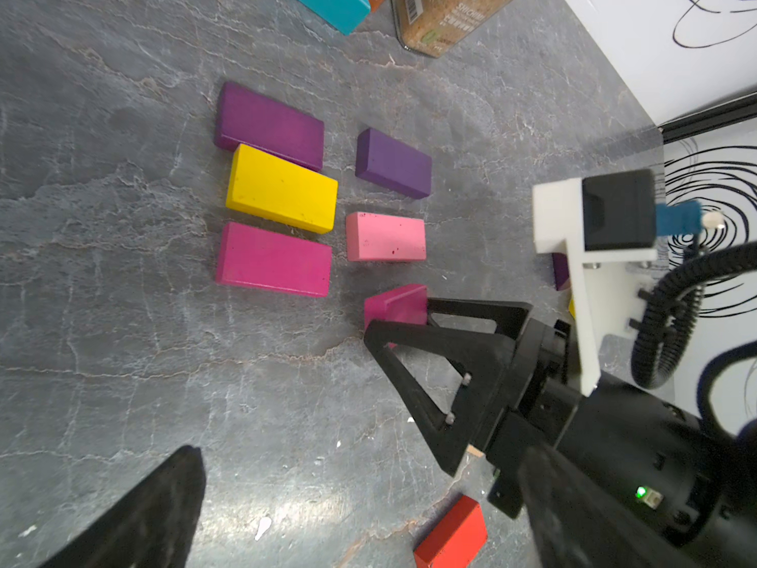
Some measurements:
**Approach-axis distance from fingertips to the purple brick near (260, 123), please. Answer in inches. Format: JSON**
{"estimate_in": 5.4}

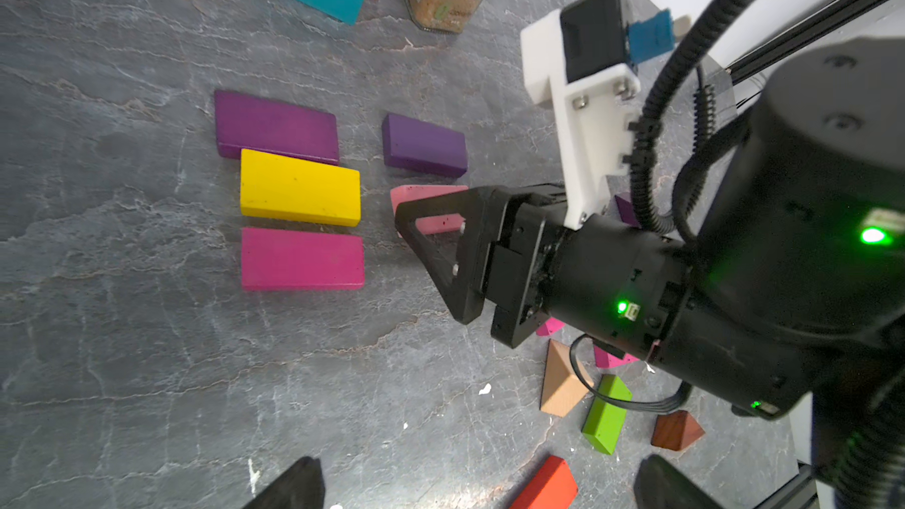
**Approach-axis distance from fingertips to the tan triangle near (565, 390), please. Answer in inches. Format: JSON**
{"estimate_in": 5.5}

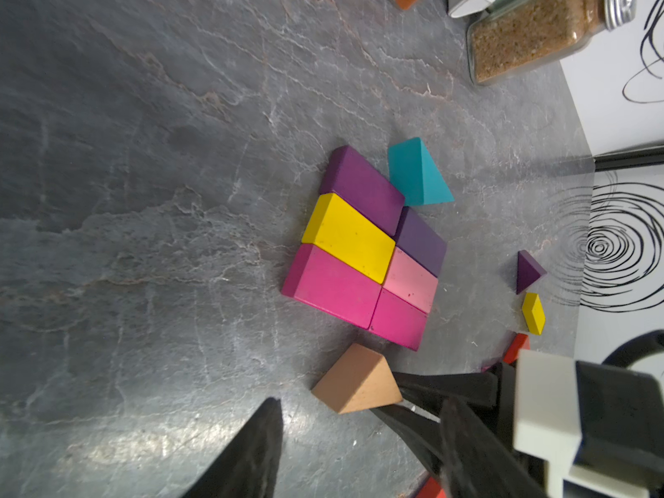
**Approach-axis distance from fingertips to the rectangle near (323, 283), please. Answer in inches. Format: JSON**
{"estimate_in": 2.7}

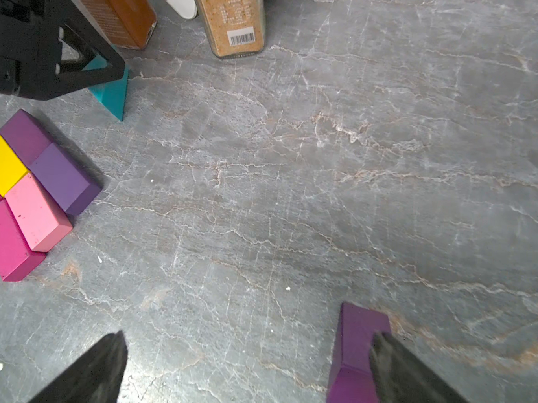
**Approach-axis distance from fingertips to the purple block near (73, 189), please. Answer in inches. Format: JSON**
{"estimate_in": 5.3}

